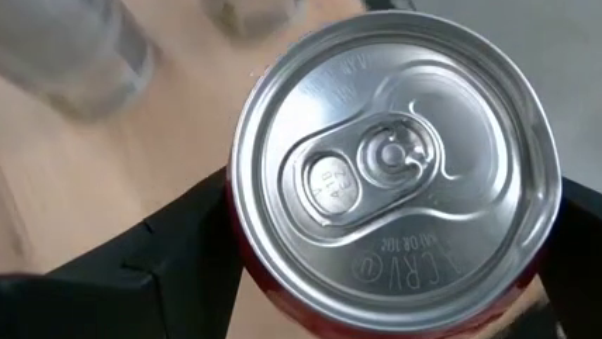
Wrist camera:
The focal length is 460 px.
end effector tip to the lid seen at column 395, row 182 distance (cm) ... 2.8
